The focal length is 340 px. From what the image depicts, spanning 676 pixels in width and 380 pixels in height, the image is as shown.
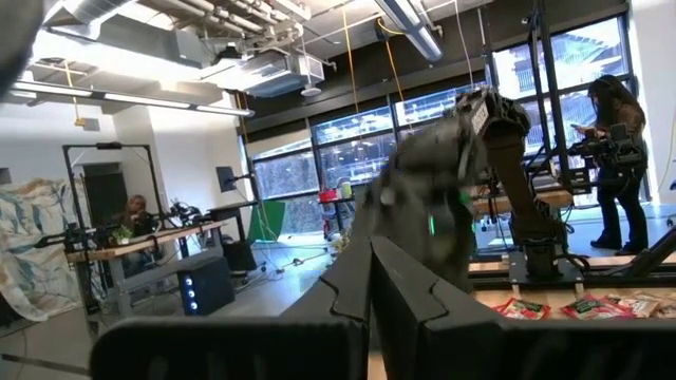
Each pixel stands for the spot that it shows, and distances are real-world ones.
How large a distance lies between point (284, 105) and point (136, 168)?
2.438 metres

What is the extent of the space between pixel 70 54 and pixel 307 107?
121.39 inches

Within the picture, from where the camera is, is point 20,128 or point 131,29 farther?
point 20,128

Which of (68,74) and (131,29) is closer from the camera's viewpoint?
(131,29)

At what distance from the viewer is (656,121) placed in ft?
12.017

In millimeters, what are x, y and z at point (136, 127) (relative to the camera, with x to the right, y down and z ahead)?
(-3094, -1007, 5152)

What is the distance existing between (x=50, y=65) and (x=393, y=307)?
5.474 metres

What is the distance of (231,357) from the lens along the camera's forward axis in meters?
0.036

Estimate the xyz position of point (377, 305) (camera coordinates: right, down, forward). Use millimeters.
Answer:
(10, 29, 89)

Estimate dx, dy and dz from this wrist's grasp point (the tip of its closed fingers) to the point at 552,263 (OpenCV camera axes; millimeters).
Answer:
(419, 122, 577)

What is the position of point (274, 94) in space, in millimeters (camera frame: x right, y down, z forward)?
(-1104, -1643, 5667)

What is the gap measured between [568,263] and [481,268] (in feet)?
0.592

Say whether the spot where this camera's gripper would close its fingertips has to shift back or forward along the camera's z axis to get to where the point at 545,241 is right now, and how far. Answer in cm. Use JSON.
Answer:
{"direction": "forward", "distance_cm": 55.0}

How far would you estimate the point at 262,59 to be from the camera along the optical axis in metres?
4.676

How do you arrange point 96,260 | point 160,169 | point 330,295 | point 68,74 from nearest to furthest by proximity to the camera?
1. point 330,295
2. point 96,260
3. point 68,74
4. point 160,169

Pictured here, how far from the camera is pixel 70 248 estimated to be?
3478 millimetres

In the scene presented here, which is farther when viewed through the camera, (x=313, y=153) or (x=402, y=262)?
(x=313, y=153)

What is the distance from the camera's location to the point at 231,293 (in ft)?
12.205

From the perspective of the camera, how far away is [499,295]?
0.677m

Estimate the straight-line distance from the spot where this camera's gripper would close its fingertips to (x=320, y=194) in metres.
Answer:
5.329

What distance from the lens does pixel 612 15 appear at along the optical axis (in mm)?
3920

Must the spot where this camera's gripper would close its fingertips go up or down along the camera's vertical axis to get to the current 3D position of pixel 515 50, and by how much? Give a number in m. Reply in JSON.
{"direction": "up", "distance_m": 1.765}

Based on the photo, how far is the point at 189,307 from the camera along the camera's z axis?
346.5 centimetres

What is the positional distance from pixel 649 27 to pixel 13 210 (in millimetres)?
8064

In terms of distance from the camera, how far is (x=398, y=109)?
5.016 metres

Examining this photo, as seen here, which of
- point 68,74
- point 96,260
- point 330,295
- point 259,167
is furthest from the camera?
point 259,167

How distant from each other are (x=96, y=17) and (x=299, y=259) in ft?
11.690
